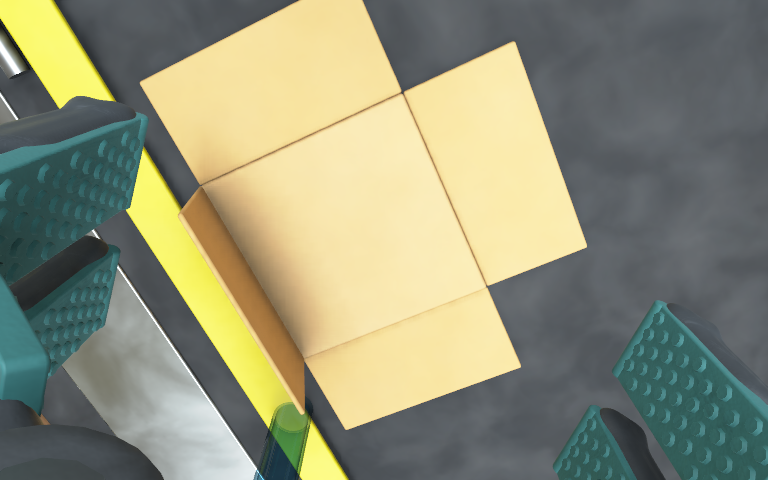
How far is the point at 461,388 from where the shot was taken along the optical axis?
0.385m

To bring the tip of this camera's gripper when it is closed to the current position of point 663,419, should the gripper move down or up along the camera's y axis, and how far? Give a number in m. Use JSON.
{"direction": "down", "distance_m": 0.019}

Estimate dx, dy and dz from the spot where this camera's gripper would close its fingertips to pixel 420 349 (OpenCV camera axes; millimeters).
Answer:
(26, 56, 246)

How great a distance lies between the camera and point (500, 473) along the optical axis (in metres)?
0.415

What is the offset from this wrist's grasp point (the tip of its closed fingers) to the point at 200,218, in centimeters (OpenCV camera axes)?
(-9.4, -2.7, 17.2)

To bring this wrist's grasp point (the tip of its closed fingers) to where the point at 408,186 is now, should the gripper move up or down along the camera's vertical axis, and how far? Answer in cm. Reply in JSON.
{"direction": "up", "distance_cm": 4.7}

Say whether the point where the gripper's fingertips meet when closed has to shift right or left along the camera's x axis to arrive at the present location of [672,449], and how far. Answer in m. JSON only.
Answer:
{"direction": "right", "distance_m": 0.056}

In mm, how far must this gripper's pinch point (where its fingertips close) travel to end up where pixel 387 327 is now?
243

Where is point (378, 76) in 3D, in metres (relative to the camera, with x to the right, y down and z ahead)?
(-0.003, -0.089, 0.310)

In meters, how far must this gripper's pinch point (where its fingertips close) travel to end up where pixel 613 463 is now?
0.060

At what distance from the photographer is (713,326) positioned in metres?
0.119

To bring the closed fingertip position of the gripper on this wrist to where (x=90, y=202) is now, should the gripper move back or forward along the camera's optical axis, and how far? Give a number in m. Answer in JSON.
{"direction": "back", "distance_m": 0.028}

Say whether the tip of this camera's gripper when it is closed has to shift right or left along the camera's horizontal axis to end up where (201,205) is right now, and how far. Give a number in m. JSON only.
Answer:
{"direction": "left", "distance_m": 0.098}

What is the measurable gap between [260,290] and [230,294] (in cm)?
5.8

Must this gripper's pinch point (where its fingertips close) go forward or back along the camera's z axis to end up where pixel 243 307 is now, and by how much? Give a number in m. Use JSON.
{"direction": "forward", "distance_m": 0.172}

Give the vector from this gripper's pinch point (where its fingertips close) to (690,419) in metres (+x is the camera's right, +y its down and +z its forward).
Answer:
(0.058, 0.017, -0.024)

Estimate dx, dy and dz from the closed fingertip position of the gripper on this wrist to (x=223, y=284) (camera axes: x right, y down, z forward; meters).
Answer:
(-0.079, 0.007, 0.161)

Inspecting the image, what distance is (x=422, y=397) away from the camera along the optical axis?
38.8 cm

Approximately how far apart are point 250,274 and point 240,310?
0.053 metres

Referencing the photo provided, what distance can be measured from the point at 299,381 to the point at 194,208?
0.118 metres
